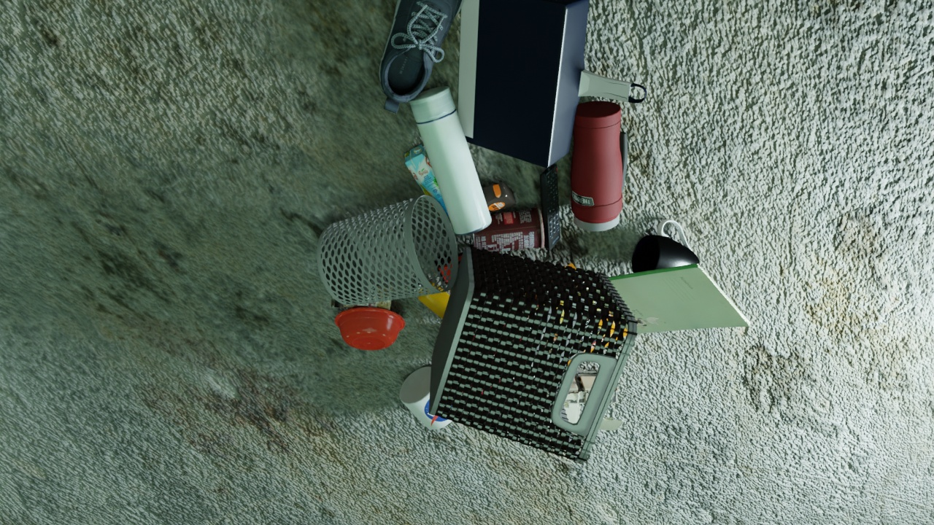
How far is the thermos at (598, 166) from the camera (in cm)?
109.6
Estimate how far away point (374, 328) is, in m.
1.213
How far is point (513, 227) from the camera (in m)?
1.117
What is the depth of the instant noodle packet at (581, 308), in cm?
129.6
